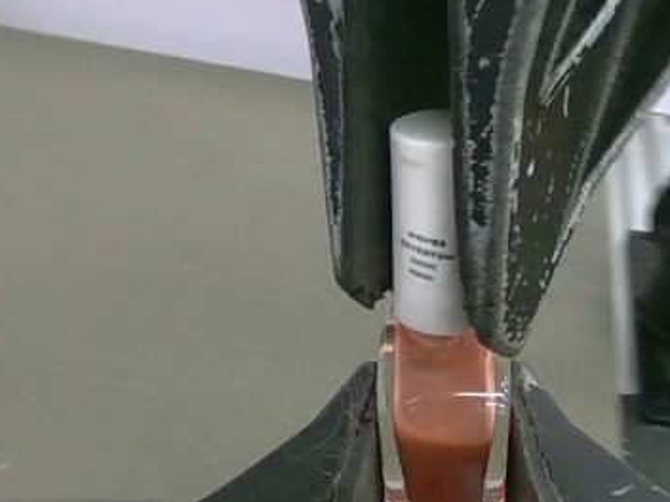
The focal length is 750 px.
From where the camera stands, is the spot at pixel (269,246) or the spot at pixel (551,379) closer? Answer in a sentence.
Of the spot at pixel (269,246) and the spot at pixel (551,379), nearest the camera position is the spot at pixel (551,379).
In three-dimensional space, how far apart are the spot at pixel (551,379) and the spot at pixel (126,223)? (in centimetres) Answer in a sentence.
The actual distance between the spot at pixel (551,379) and the spot at pixel (126,223) is close to 35.3 cm.
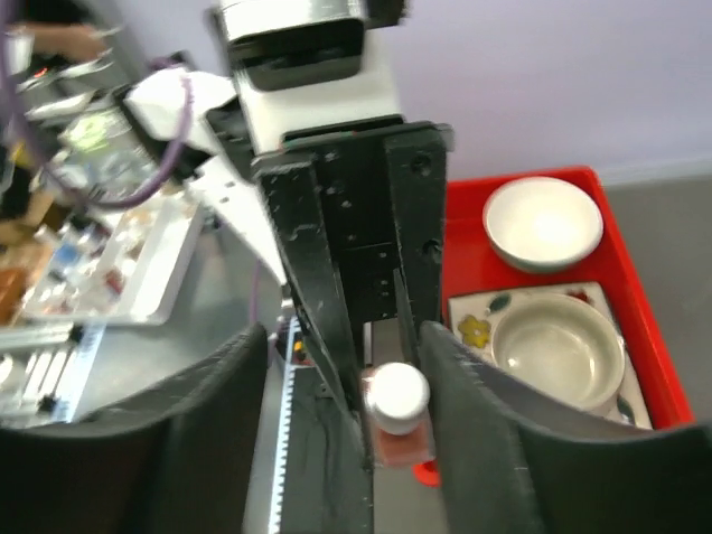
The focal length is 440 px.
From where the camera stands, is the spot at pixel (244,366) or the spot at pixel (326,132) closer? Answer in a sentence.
Of the spot at pixel (244,366) and the spot at pixel (326,132), nearest the camera position is the spot at pixel (244,366).
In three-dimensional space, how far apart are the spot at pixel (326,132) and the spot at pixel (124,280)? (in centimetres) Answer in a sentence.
The actual distance between the spot at pixel (326,132) and the spot at pixel (124,280) is close to 72.1 cm.
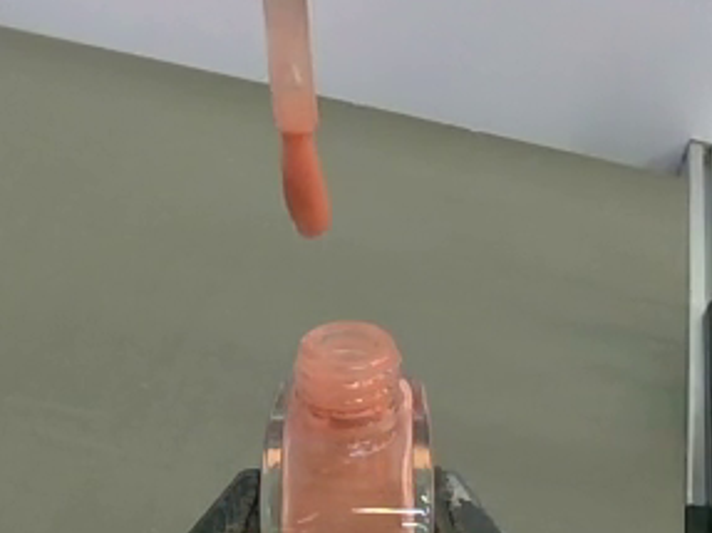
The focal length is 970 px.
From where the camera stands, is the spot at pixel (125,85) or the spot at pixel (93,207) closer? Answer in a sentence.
Of the spot at pixel (125,85) and the spot at pixel (93,207), nearest the camera position is the spot at pixel (93,207).
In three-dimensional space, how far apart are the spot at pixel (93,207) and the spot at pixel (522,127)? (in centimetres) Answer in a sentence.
The actual distance between the spot at pixel (93,207) and the spot at pixel (522,127) is close to 36.8 cm.
